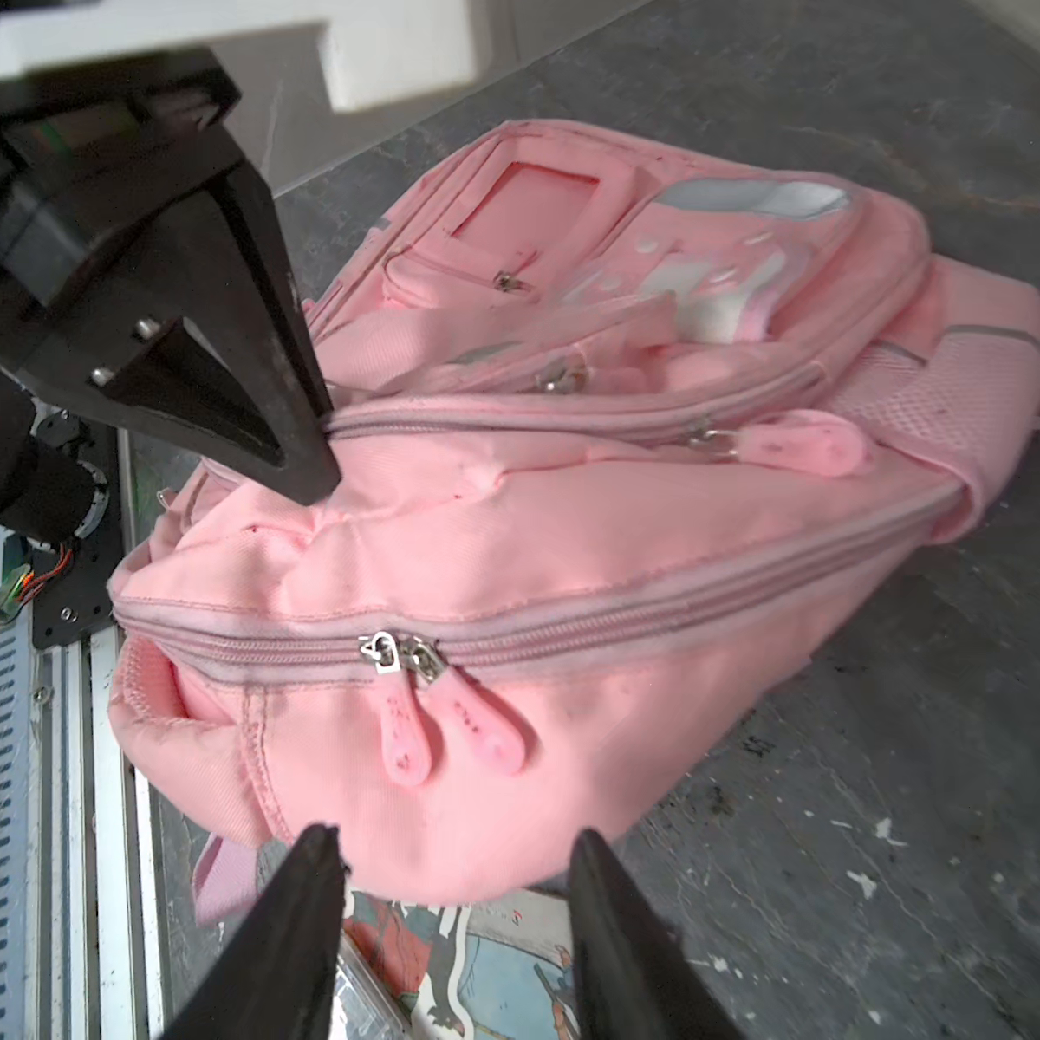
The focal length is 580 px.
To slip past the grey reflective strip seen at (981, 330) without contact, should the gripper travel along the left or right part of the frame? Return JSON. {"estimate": "left"}
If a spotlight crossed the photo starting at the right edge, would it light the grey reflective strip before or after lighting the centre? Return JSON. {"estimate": "before"}
